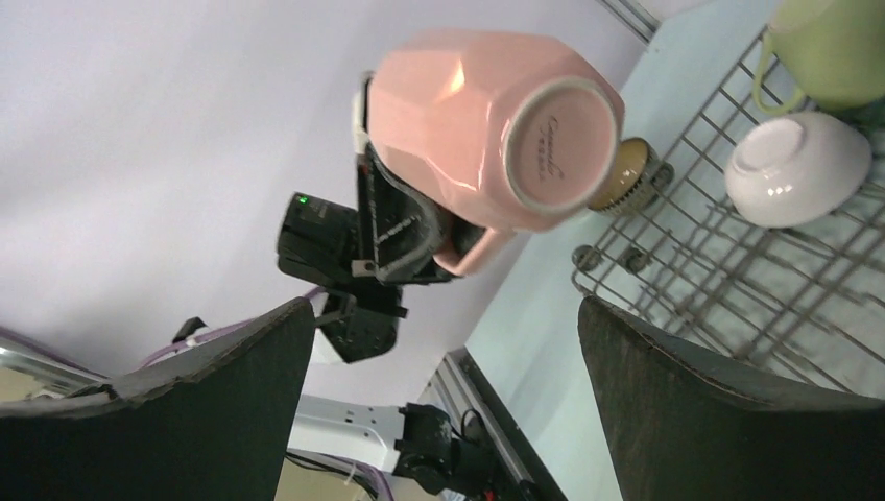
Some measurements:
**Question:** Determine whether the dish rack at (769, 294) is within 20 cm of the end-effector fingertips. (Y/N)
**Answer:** N

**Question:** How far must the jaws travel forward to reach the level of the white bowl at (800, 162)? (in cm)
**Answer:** Approximately 21.6 cm.

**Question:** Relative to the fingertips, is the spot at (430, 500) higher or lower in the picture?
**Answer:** The spot at (430, 500) is lower in the picture.

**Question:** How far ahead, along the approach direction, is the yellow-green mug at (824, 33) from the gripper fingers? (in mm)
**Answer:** The yellow-green mug at (824, 33) is 288 mm ahead.

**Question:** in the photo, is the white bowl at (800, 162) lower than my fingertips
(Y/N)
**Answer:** N.

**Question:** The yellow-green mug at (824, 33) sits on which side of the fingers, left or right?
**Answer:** It's right for the yellow-green mug at (824, 33).

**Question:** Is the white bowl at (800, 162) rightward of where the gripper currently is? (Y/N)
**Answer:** Y

